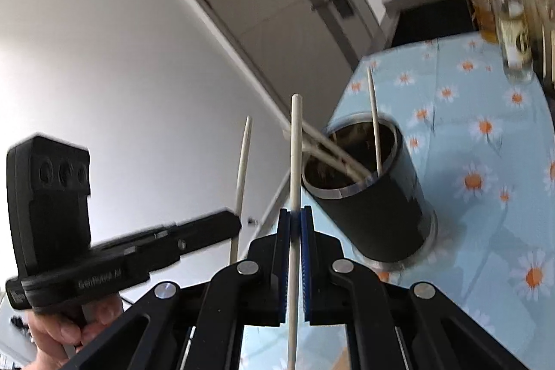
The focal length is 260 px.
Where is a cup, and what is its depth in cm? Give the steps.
Position in the image: (385, 216)
Edge pixels: (334, 223), (412, 162)
Size in the image = sqrt((412 - 334)^2 + (223 - 162)^2) = 99 px
Physical size ≈ 9.1 cm
Distance = focal length * physical size / size in the image = 260 * 9.1 / 99 = 23.9 cm
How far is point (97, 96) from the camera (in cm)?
104.3
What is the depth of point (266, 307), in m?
0.07
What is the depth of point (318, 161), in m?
0.28
